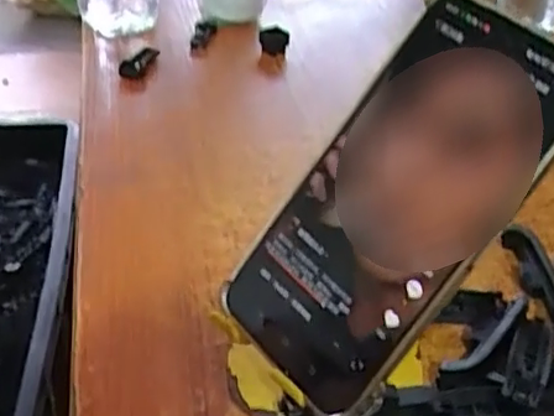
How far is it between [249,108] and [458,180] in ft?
1.239

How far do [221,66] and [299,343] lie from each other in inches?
14.68

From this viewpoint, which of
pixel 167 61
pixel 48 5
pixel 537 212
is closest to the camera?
pixel 537 212

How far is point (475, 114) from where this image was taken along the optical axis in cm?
26.8

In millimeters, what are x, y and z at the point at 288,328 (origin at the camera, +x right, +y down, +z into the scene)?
(5, 51, 300)

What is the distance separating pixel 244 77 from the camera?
61.7cm

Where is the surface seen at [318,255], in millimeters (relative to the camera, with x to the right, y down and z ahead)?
(17, 20, 295)

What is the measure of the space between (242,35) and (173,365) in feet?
1.222

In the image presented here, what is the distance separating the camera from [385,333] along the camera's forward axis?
273 mm

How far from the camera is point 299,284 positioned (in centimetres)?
29.6

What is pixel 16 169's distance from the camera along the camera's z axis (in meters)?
1.002

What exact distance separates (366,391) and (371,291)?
38 mm

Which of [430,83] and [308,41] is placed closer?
[430,83]

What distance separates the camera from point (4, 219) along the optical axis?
0.940 metres

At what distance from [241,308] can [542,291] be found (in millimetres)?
174

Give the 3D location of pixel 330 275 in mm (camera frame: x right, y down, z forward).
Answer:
(22, 28, 290)

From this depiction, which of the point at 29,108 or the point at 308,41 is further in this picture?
the point at 29,108

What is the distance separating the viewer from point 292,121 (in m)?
0.643

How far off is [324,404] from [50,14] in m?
2.141

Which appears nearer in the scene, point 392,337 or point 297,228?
point 392,337

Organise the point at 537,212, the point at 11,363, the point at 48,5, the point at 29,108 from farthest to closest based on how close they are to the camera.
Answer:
the point at 48,5 > the point at 29,108 > the point at 11,363 > the point at 537,212

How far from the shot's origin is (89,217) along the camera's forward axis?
45.2 cm

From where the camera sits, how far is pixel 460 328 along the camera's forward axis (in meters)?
0.362
